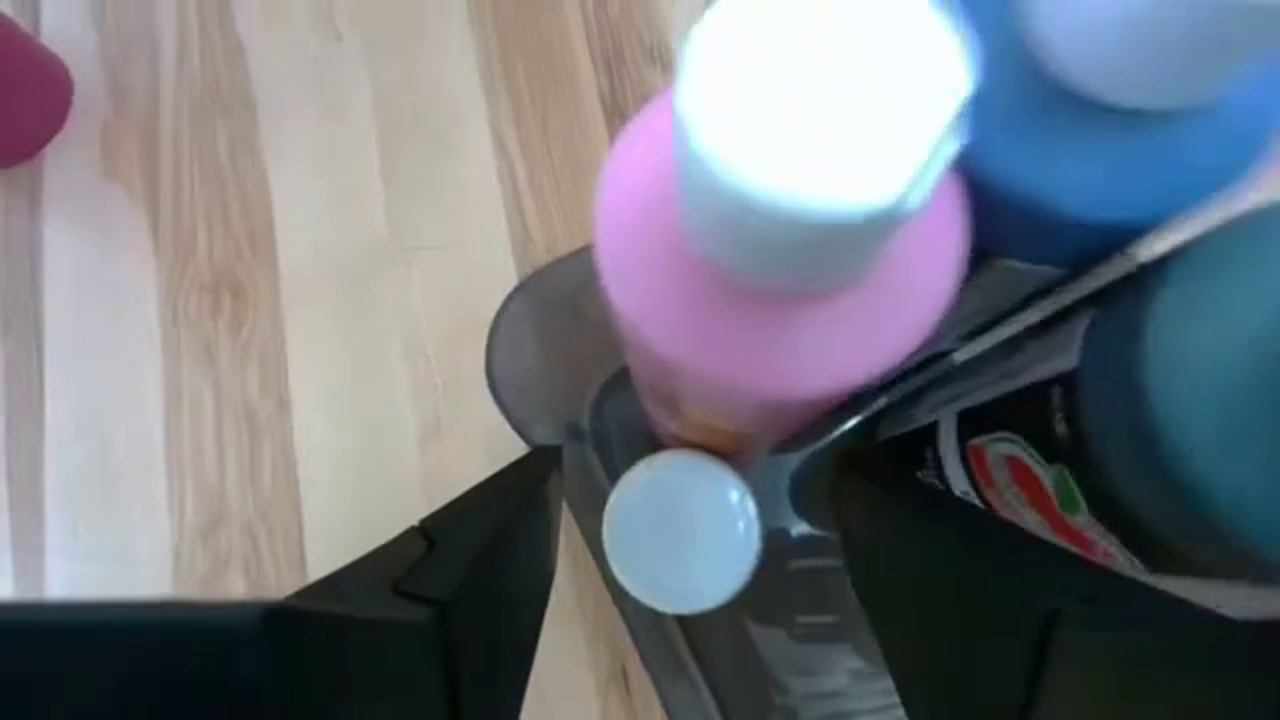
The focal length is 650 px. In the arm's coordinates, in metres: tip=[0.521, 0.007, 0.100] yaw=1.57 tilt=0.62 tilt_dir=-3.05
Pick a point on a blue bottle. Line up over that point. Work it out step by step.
Blue bottle: pixel (1141, 121)
Going straight down, the gripper lands at: (702, 476)
Gap right in the image: about 0.047 m
Gap up in the image: about 0.034 m
Image right, in the arm's axes = (cos(yaw), sin(yaw)) = (cos(1.57), sin(1.57)) = (0.001, 1.000)
Image up, in the arm's axes = (-sin(yaw), cos(yaw)) = (-1.000, 0.001)
Move = gap right * image right + gap up * image up = 0.047 * (0.001, 1.000) + 0.034 * (-1.000, 0.001) = (-0.034, 0.047) m
Goal = tip + move = (0.521, 0.007) + (-0.034, 0.047) = (0.487, 0.054) m
Distance to move = sqrt((-0.034)^2 + 0.047^2) = 0.058 m
Lined up already (within 0.02 m)? 0.058 >= 0.02, so no
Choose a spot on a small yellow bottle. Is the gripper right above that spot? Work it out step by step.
Small yellow bottle: pixel (683, 531)
Going straight down, the gripper lands at: (702, 476)
Gap right in the image: about -0.004 m
Gap up in the image: about -0.009 m
Image right, in the arm's axes = (cos(yaw), sin(yaw)) = (cos(1.57), sin(1.57)) = (0.001, 1.000)
Image up, in the arm's axes = (-sin(yaw), cos(yaw)) = (-1.000, 0.001)
Move = gap right * image right + gap up * image up = -0.004 * (0.001, 1.000) + (-0.009) * (-1.000, 0.001) = (0.009, -0.004) m
Goal = tip + move = (0.521, 0.007) + (0.009, -0.004) = (0.530, 0.003) m
Distance to move = sqrt(0.009^2 + (-0.004)^2) = 0.010 m
Lined up (within 0.02 m)? 0.010 < 0.02, so yes
